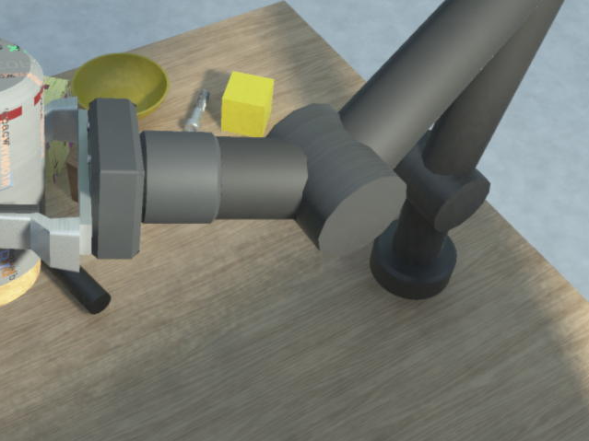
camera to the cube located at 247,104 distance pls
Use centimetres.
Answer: 95.6cm
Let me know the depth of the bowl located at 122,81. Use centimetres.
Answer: 102.0cm
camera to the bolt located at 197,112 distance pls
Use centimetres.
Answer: 98.7cm
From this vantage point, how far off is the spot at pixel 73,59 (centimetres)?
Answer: 230.6cm
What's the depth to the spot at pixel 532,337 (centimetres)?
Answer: 84.7cm
